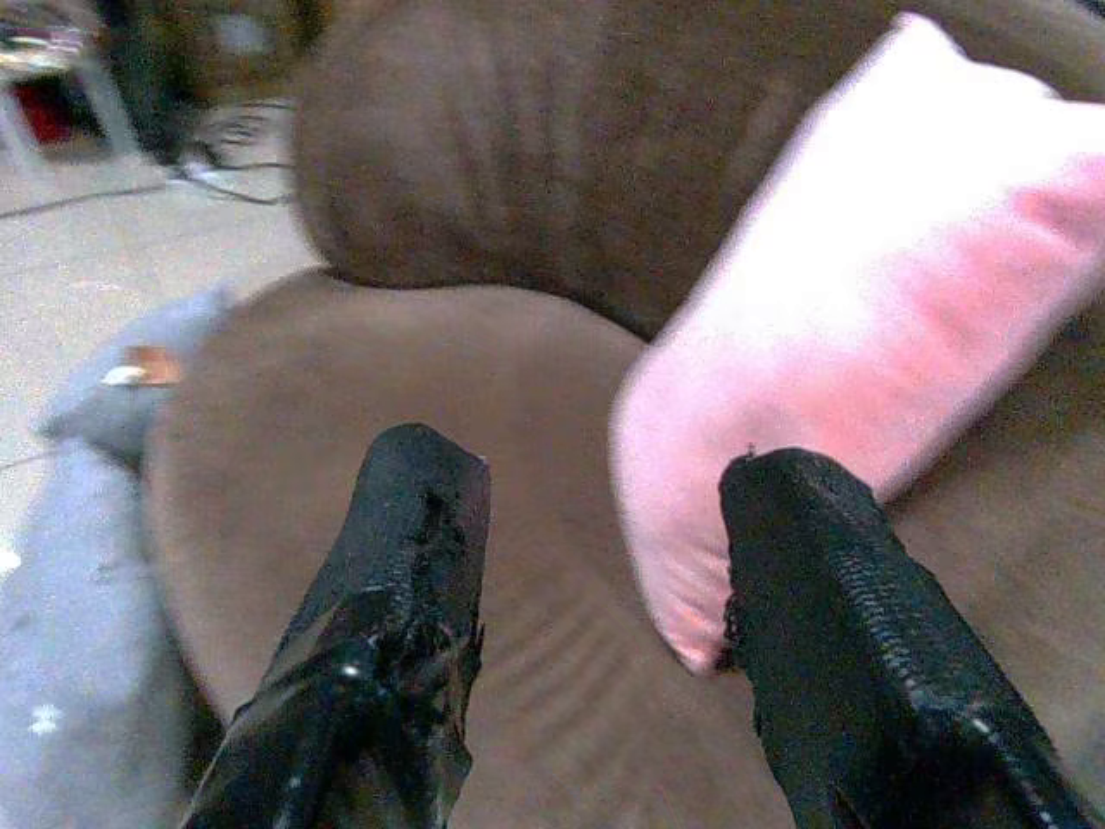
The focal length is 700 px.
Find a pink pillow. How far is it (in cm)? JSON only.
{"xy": [864, 294], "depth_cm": 36.1}
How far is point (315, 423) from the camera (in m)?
0.625
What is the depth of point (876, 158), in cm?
38.0
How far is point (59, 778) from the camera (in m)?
0.535
